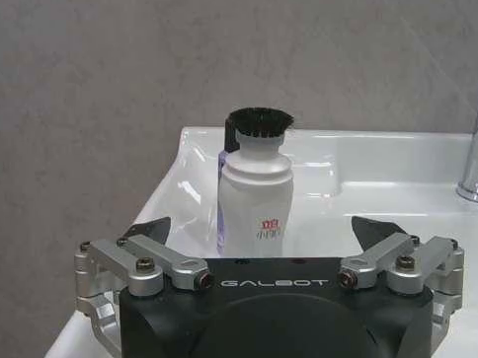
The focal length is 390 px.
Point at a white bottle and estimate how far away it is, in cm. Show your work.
Location: (257, 198)
Edge pixels: (219, 193), (290, 199)
Span in pixels = sqrt((290 - 219)^2 + (199 - 193)^2) = 71 px
Real span ≈ 4.0 cm
Distance from the camera = focal length * real span / span in pixels = 390 * 4.0 / 71 = 22.0 cm
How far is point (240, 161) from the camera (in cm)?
21.1
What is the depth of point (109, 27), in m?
0.52
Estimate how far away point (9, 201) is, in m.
0.58
